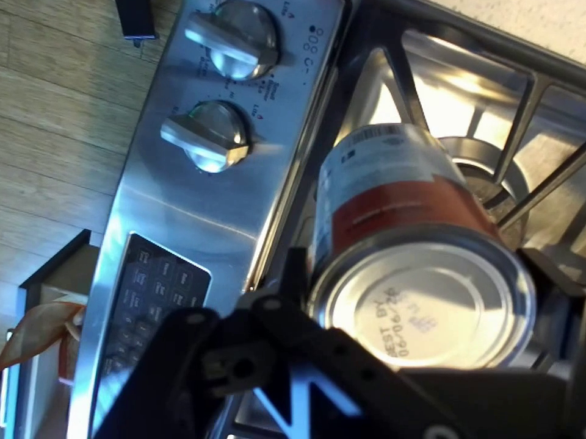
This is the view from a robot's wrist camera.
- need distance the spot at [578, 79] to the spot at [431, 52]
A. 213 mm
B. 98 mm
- B
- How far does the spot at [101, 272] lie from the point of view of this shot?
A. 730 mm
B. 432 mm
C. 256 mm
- B
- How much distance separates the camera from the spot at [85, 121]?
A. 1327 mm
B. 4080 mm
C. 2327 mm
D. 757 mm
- A
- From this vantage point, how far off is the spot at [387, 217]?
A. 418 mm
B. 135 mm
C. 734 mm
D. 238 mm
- B
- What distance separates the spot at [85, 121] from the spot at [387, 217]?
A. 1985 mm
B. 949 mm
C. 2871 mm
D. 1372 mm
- D
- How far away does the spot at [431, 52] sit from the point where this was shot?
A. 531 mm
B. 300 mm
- B
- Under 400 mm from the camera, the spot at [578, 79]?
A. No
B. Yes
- B
